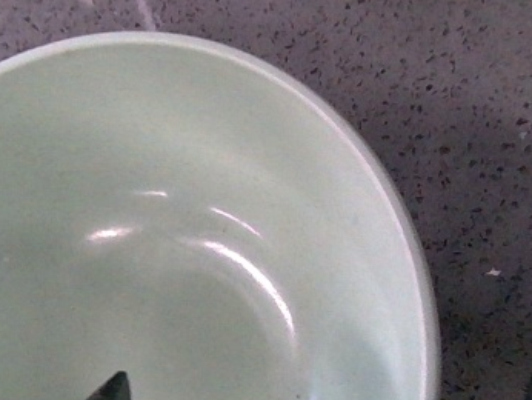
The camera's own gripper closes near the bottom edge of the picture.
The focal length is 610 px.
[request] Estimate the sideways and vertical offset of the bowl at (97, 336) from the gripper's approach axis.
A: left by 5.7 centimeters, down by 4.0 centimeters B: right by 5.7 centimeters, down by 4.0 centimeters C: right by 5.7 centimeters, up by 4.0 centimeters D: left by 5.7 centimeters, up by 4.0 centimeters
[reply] A: left by 5.7 centimeters, down by 4.0 centimeters
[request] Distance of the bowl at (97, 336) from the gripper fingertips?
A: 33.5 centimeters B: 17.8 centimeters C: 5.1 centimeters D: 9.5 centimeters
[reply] D: 9.5 centimeters
